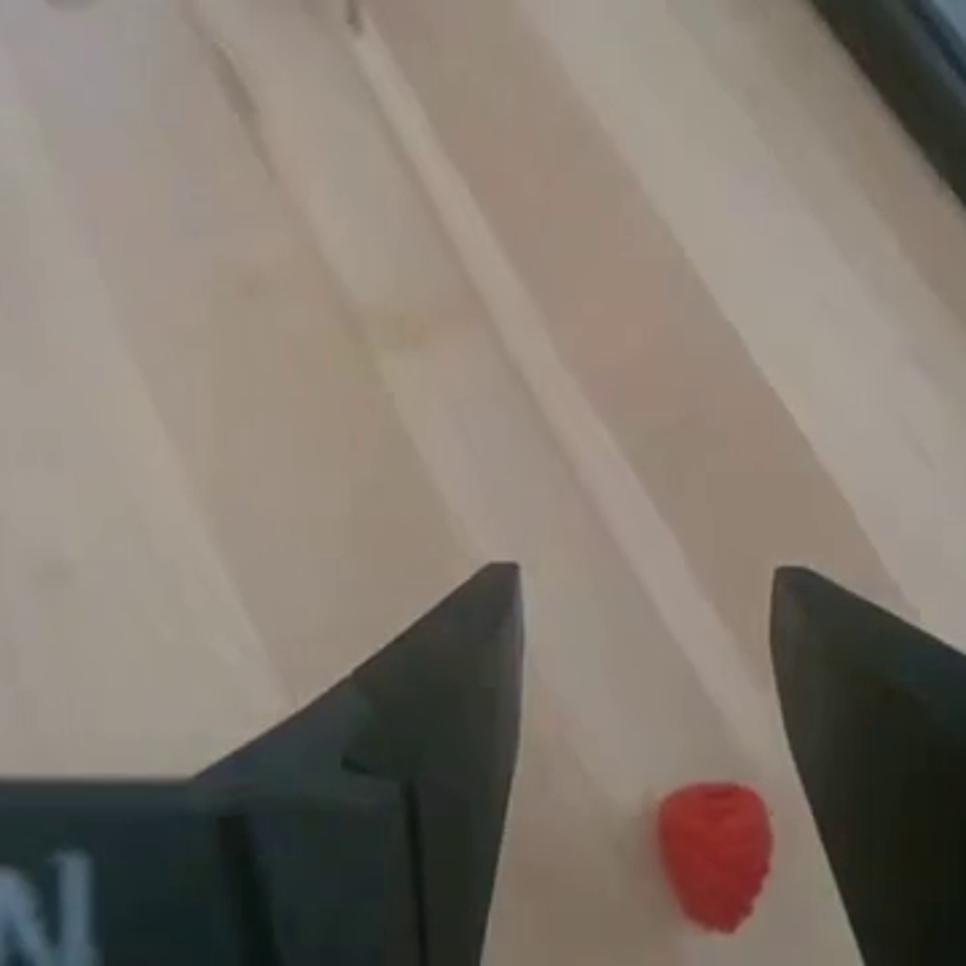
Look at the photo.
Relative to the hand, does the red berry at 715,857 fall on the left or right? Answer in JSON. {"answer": "right"}
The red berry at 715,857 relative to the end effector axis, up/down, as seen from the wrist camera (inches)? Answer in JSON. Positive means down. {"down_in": 2.6}
